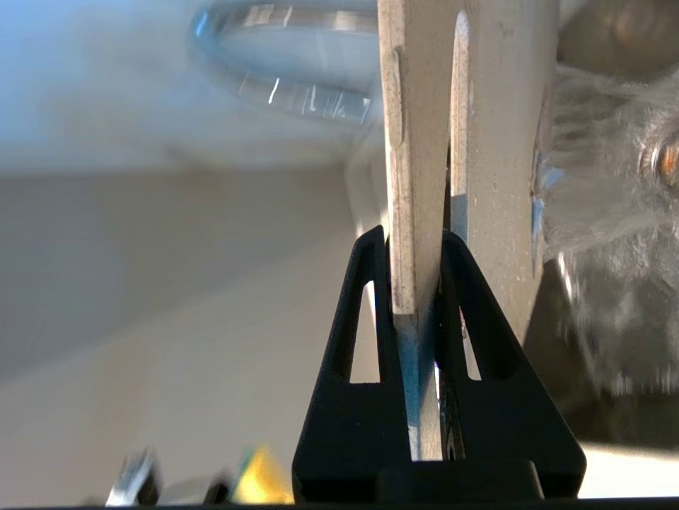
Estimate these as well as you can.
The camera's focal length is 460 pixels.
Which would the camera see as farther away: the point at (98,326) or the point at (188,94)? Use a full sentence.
Measured from the camera, the farther of the point at (98,326) and the point at (188,94) is the point at (98,326).
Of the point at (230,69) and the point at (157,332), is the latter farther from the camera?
yes
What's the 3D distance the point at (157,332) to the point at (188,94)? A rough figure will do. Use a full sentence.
Measured in 3D, the distance from the point at (157,332) to the point at (188,94) is 359 millimeters.
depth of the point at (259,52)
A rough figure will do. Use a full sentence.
From the viewpoint of this photo, the point at (259,52) is 519 millimeters away.
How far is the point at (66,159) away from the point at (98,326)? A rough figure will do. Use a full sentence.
Measured in 3D, the distance from the point at (66,159) to the point at (98,326) is 248 millimeters.
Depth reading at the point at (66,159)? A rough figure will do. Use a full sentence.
In this image, the depth of the point at (66,159) is roughly 684 millimeters.
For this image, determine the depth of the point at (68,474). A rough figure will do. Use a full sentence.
The picture puts the point at (68,474) at a depth of 624 millimeters.
